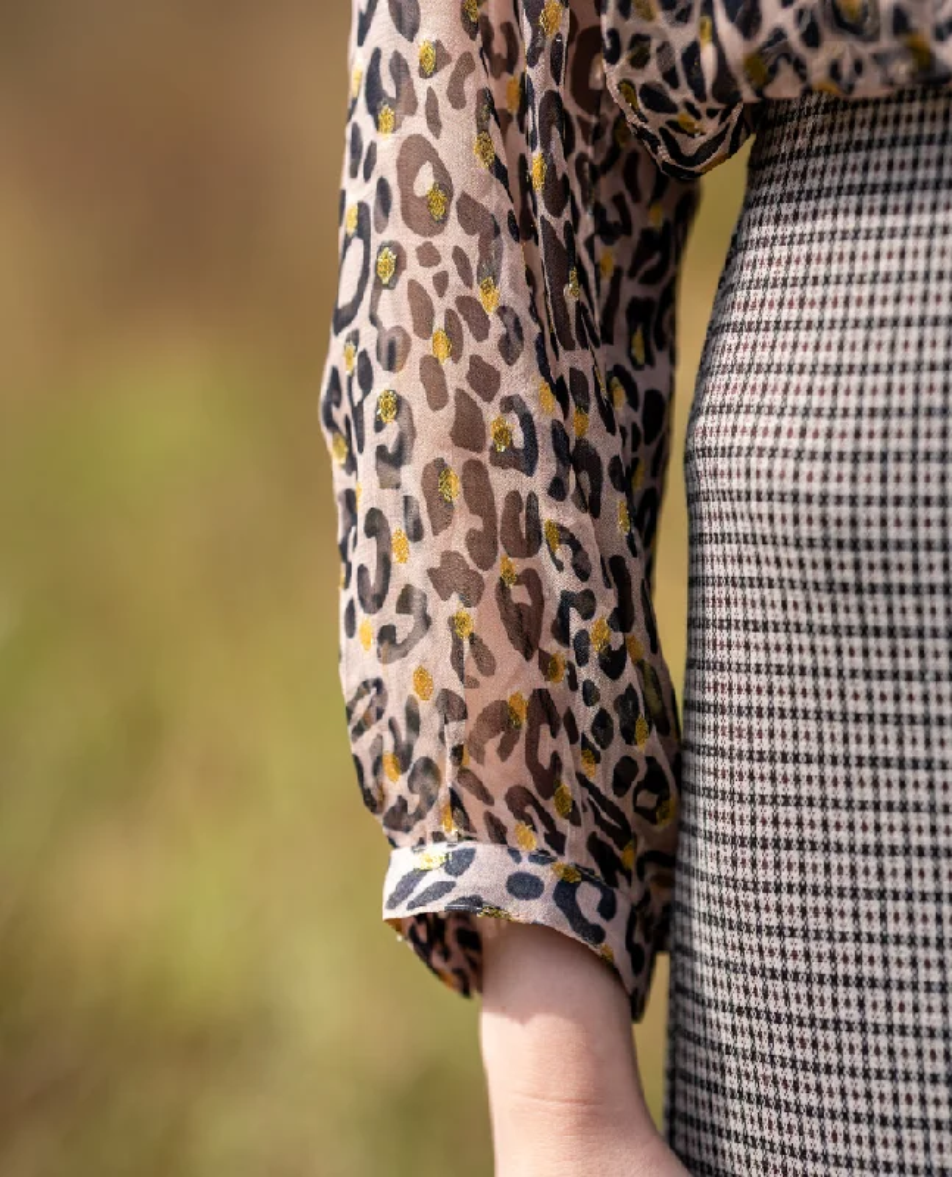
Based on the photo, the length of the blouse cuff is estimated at 10 cm.
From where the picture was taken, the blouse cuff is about 68 cm away.
